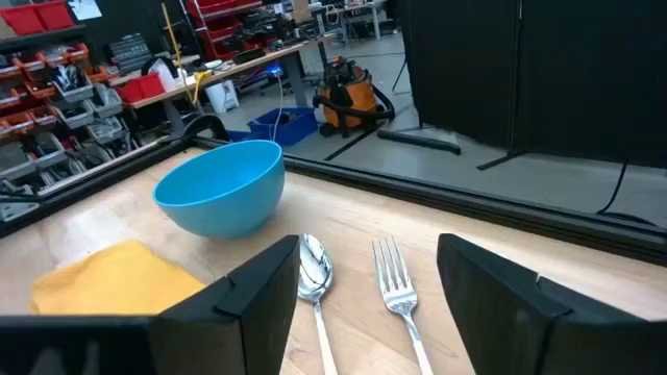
To point right at the cloth at (123, 281), I need to shift 0.232 meters to the left and 0.158 meters down.
Measured against the claw, the blue bowl at (195, 188) lies left.
The remaining forward travel before the fingers are even with the blue bowl at (195, 188) is 0.299 meters.
The estimated depth of the cloth at (123, 281) from the camera is 0.350 meters.
